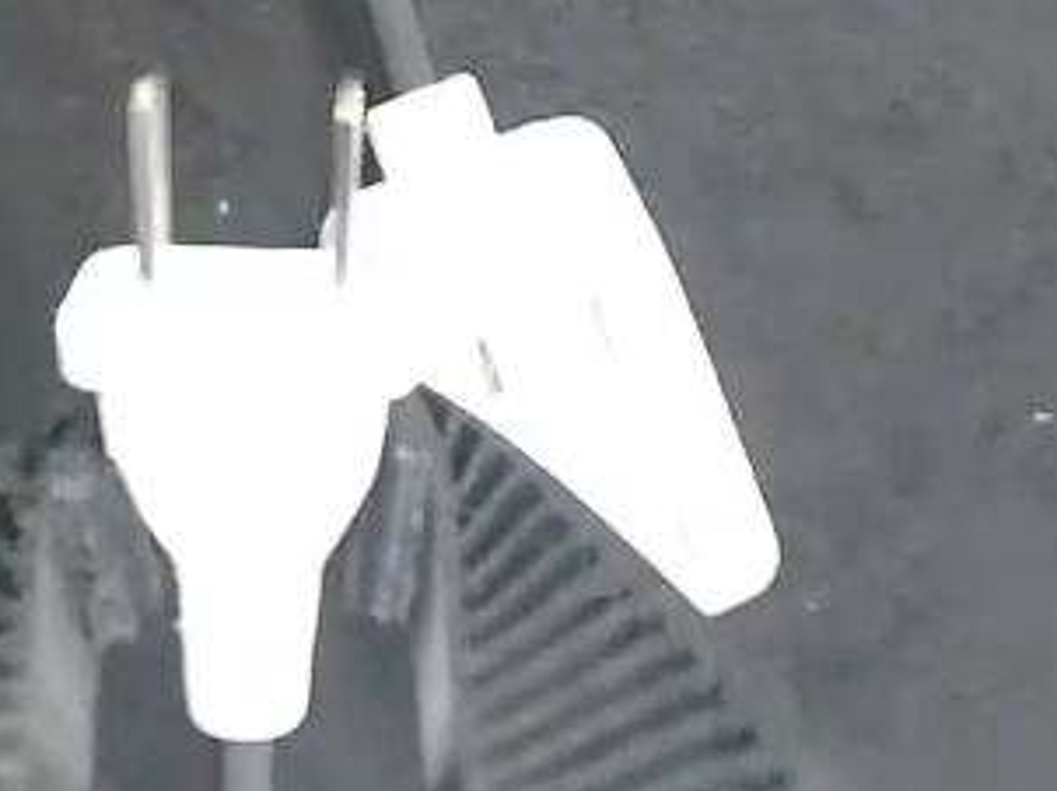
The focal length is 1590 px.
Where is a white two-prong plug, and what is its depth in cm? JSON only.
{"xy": [215, 411], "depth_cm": 12.3}
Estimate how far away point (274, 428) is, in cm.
12.3
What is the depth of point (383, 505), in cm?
11.8
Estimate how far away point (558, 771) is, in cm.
8.9
